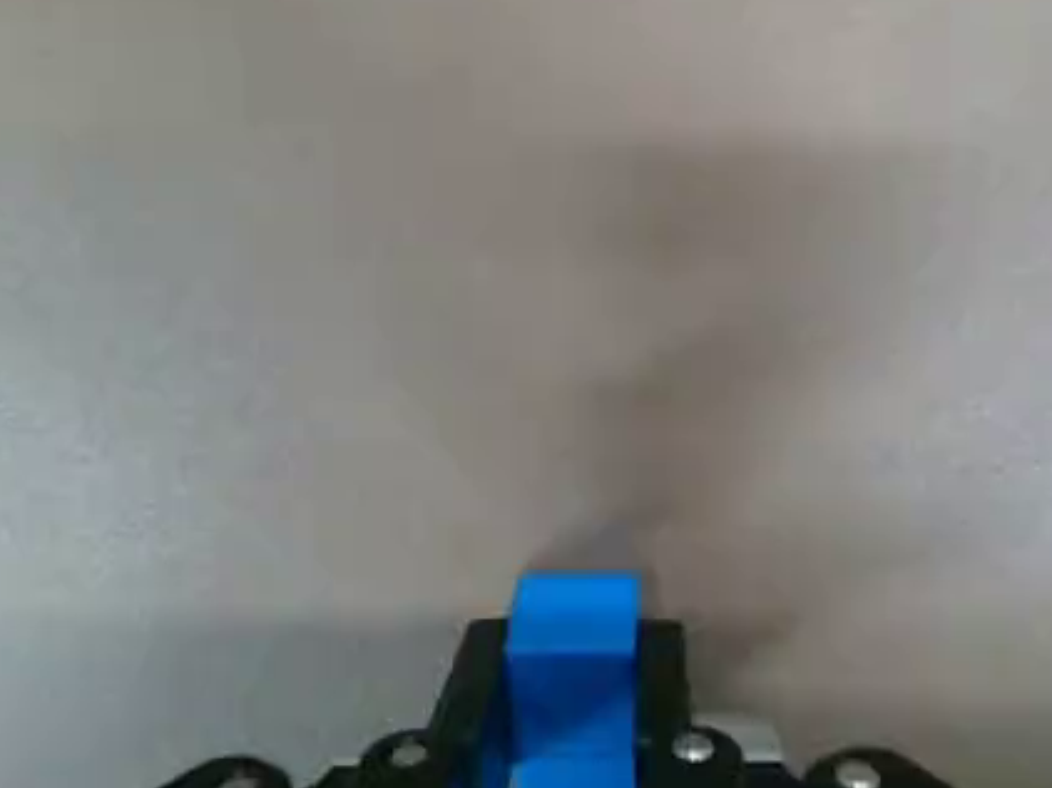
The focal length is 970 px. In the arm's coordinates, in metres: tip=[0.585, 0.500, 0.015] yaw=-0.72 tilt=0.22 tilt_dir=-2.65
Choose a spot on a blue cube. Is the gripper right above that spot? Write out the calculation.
Blue cube: pixel (575, 682)
Going straight down, the gripper lands at: (582, 661)
Gap right in the image ≈ 0.002 m
Gap up in the image ≈ 0.013 m, ignoring height (the point only appears below the landing spot because of the viewpoint)
Image right, in the arm's axes = (cos(yaw), sin(yaw)) = (cos(-0.72), sin(-0.72)) = (0.752, -0.659)
Image up, in the arm's axes = (-sin(yaw), cos(yaw)) = (0.659, 0.752)
Move = gap right × image right + gap up × image up = 0.002 × (0.752, -0.659) + 0.013 × (0.659, 0.752) = (0.010, 0.008) m
New position = tip + move = (0.585, 0.500) + (0.010, 0.008) = (0.595, 0.508) m
Distance to move = √(0.010² + 0.008²) = 0.013 m
Lined up (within 0.02 m)? 0.013 < 0.02, so yes
